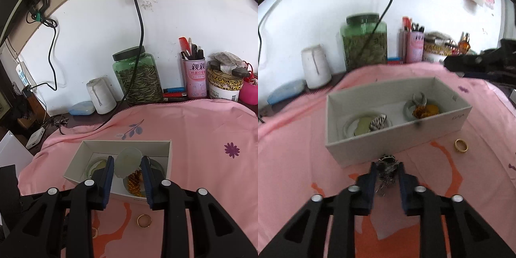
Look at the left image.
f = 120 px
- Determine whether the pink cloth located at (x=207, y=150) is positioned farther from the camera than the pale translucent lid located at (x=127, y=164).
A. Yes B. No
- A.
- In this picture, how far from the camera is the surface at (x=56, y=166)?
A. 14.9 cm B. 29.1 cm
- B.
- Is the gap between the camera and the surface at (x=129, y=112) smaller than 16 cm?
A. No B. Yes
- A.
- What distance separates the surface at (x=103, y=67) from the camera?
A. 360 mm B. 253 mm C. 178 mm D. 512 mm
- A.
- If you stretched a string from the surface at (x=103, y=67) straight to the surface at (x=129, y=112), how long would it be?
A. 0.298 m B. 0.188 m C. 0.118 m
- B.
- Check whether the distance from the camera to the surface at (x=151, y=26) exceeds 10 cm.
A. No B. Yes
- B.
